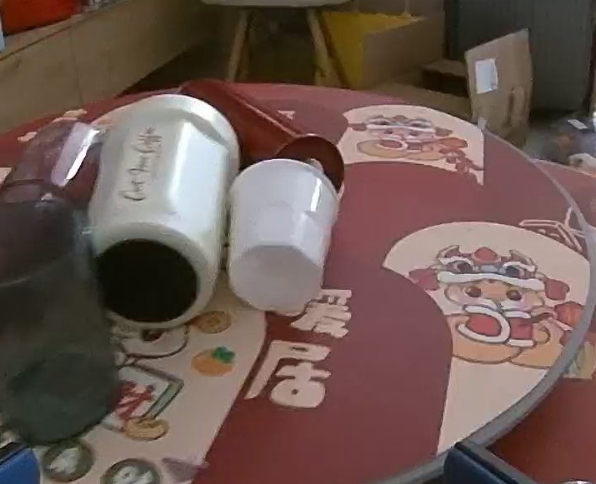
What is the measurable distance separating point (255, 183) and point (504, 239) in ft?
0.57

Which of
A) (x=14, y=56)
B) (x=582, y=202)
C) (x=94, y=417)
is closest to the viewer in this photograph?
(x=94, y=417)

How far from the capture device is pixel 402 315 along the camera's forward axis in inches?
13.06

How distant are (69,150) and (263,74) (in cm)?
165.6

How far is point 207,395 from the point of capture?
11.03 inches

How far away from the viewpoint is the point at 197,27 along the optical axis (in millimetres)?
1946

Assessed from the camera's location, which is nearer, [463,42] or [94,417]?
[94,417]

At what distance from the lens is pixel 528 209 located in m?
0.44

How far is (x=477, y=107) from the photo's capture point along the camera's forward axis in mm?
1368

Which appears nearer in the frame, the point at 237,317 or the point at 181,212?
the point at 181,212

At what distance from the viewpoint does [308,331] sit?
320 mm

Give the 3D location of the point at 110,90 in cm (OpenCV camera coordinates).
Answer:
(-45.9, -38.4, 146.7)

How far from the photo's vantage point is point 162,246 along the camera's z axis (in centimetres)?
29.1

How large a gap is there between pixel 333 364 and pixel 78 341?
124 mm

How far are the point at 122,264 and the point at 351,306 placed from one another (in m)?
0.13

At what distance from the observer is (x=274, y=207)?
12.85 inches

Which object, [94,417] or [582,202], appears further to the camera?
[582,202]

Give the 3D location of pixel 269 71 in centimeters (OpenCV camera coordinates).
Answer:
(-8.6, -55.6, 196.8)

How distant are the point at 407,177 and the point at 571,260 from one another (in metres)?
0.15

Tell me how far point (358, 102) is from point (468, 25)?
4.055 feet

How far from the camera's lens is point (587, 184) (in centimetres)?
62.4

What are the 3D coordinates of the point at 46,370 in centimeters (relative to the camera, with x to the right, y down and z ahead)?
(-10.2, 5.1, 23.4)

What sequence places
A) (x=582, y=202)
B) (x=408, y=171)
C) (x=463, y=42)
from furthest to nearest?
(x=463, y=42), (x=582, y=202), (x=408, y=171)
